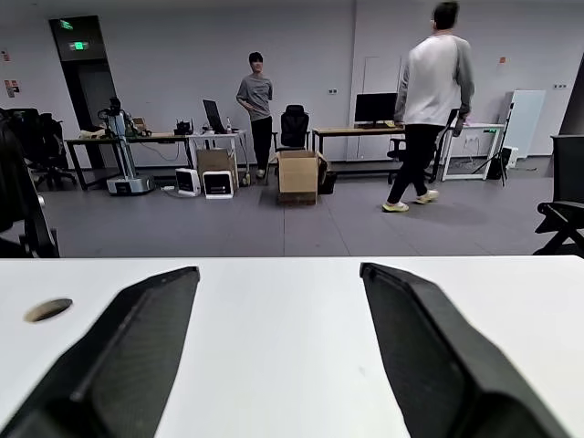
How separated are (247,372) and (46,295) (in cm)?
34.2

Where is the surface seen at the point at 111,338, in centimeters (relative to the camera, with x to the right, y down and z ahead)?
(-3.7, 2.1, 5.7)

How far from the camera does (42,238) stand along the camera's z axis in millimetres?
1039

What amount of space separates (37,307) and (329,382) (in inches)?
15.83

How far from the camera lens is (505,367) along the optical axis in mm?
51

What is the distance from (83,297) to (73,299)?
1.2cm

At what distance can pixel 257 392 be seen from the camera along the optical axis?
25.7cm

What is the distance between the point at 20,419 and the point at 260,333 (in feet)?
0.956

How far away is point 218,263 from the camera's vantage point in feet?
1.518

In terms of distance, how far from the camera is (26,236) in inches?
40.34

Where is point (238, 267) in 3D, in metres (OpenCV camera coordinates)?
(-0.083, 0.047, 0.450)

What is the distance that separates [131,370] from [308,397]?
0.233 metres

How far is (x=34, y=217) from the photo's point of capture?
1011 mm

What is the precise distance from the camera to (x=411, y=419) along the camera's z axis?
65 mm

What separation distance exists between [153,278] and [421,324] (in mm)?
71

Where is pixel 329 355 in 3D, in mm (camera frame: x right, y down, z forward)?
(43, 124, 295)

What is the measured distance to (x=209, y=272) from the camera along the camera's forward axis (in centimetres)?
44.0

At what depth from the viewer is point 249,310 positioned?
0.359 meters
